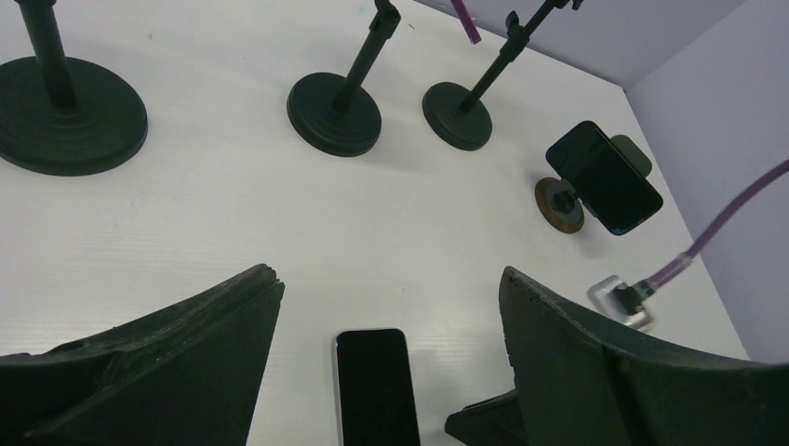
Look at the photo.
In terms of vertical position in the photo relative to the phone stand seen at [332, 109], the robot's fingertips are further down.
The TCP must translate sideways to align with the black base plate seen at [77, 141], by 25.4 cm to the left.
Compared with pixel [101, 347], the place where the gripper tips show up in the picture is higher.
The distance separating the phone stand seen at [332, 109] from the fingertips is 35.0 cm.
